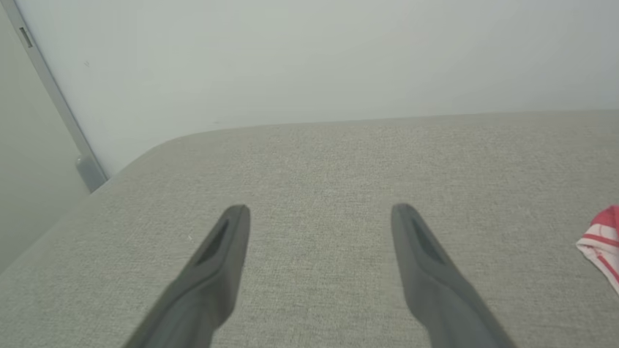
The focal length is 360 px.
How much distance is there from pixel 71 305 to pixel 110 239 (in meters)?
0.075

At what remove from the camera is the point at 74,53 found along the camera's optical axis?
75.0 cm

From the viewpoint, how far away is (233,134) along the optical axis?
51.6 centimetres

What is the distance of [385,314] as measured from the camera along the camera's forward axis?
0.681 feet

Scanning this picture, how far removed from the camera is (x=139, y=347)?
64mm

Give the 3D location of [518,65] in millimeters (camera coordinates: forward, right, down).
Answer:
(566, 345, -180)

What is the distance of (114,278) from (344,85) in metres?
0.493

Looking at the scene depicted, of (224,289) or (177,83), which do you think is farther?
(177,83)

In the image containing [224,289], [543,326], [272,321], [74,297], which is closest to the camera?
[224,289]

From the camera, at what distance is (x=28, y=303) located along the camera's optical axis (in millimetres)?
284

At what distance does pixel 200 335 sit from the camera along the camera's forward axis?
7.4cm

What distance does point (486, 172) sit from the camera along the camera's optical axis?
307mm

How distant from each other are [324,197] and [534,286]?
17.6 centimetres

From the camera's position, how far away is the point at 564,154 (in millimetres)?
311

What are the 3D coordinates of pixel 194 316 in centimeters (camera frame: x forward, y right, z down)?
(7.3, -2.4, 2.9)

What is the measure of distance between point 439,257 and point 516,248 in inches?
7.33

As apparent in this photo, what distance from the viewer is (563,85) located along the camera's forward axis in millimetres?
565

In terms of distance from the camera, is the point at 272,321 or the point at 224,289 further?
the point at 272,321

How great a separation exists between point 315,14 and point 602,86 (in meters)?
0.492

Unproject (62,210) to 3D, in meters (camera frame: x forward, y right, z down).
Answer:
(0.808, -0.545, 0.080)

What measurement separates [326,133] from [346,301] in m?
0.272

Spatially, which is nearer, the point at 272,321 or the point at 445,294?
the point at 445,294

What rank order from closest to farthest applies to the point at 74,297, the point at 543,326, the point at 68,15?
the point at 543,326 < the point at 74,297 < the point at 68,15
